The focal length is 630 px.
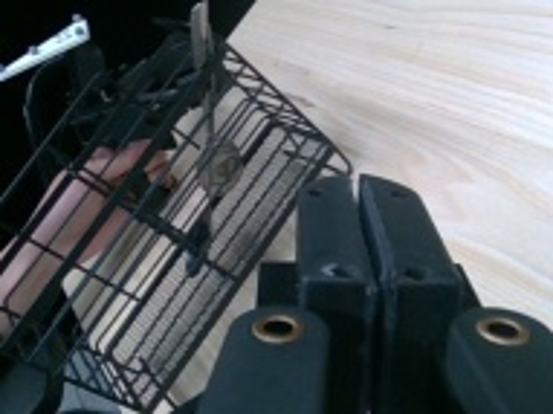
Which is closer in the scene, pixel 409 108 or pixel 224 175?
pixel 409 108

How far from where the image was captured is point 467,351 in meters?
0.07

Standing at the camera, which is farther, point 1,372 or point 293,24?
point 293,24

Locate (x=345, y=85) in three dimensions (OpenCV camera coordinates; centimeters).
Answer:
(5.3, -9.3, 47.4)

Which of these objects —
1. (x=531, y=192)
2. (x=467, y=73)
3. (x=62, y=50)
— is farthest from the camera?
(x=62, y=50)

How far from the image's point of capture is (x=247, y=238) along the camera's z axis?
0.45 m

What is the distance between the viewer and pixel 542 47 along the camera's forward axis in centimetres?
36.0

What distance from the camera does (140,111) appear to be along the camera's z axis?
0.48 meters

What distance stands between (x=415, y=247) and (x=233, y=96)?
52.1 centimetres

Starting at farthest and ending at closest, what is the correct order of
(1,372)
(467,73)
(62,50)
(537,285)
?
(1,372) > (62,50) > (467,73) > (537,285)

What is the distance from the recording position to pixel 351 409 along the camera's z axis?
0.08 m

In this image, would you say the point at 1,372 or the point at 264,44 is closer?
the point at 1,372

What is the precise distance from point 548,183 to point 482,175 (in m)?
0.04

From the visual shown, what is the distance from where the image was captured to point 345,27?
0.52 meters

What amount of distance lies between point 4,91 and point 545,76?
102.7cm

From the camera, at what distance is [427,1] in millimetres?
458

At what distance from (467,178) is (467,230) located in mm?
34

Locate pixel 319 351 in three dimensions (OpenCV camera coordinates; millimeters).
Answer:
(5, 16, 68)

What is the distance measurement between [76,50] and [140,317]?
0.21m

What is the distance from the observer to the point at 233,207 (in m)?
0.48

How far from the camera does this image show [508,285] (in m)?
0.30

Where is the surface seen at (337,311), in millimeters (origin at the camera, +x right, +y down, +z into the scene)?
(8, 13, 80)

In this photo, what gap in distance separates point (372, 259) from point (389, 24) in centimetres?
42.0
